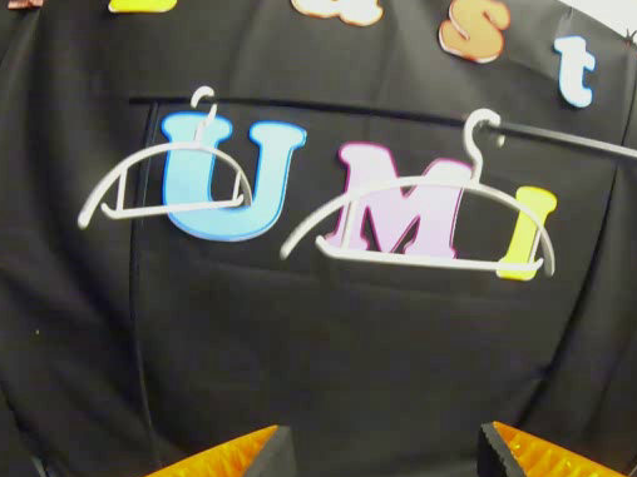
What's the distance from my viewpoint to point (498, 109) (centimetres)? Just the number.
92.7
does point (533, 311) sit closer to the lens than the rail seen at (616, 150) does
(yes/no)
no
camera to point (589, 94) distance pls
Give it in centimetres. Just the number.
85.5
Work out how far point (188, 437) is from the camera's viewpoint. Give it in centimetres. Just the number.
106.2
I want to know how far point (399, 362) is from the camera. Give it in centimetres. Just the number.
105.0
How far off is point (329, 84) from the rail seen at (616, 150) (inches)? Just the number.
27.6
